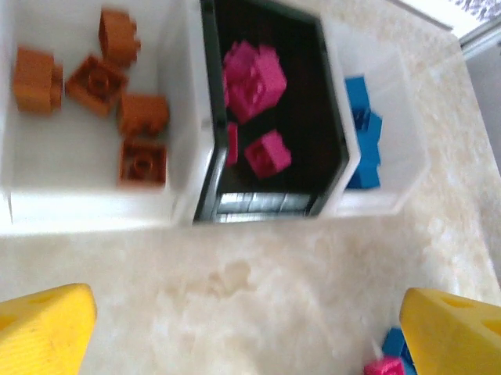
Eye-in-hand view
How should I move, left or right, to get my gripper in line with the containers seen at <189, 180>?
Left.
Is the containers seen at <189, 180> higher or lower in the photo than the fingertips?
Higher.
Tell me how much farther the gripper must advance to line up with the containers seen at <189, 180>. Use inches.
4.5 inches.
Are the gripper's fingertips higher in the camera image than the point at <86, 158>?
No.
